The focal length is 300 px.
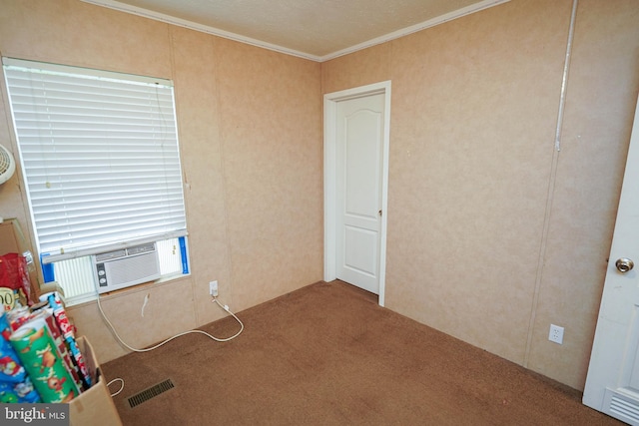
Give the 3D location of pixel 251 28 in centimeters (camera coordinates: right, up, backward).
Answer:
(-55, 149, -242)

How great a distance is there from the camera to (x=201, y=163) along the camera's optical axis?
249cm

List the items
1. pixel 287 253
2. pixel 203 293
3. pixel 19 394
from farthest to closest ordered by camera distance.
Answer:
pixel 287 253 > pixel 203 293 > pixel 19 394

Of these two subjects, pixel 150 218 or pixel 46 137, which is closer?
pixel 46 137

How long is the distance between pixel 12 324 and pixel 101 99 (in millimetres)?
1561

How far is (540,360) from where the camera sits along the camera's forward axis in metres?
2.04

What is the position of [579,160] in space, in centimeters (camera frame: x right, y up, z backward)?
(153, 31, -177)

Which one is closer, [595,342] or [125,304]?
[595,342]

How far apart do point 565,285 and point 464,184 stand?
0.90m

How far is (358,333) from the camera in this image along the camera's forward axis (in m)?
2.57

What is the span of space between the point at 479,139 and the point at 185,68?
2.28 metres

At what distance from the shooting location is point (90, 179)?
6.72ft

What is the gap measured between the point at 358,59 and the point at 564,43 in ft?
5.22

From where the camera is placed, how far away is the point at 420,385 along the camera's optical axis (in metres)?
1.98

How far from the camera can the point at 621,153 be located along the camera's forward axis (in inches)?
64.1

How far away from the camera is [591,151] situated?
1721 mm

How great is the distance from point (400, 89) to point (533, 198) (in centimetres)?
133

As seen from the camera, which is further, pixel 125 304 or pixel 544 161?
pixel 125 304

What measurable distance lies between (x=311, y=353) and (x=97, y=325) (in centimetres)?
157

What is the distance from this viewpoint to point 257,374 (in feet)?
6.89

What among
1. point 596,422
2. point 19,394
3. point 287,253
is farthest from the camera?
point 287,253

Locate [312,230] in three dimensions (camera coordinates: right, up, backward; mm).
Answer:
(-86, -207, -3461)

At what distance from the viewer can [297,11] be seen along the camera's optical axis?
2.14m
